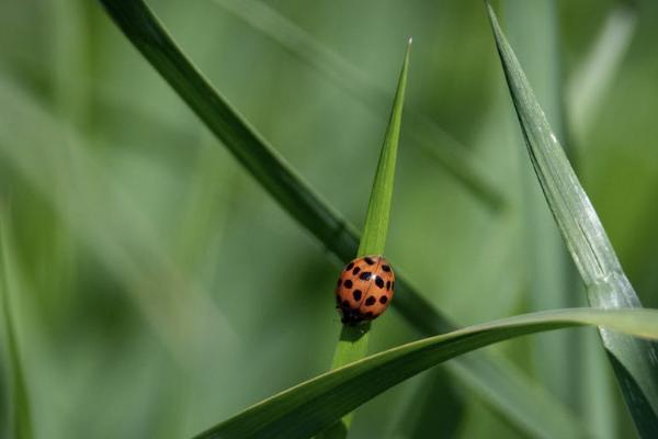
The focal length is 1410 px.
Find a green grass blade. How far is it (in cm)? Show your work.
Position in the image: (384, 173)
Edge pixels: (366, 255), (410, 40)
Size in pixels = √((410 - 366)² + (255 - 40)²) = 219 px
Real size ≈ 1.6 cm
Depth = focal length · real size / size in pixels = 1410 · 1.6 / 219 = 10.3 cm
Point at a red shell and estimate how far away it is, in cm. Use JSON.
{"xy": [364, 289], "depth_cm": 12.9}
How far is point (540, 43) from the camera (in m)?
0.138
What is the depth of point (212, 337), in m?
0.159
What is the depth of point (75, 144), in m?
0.166
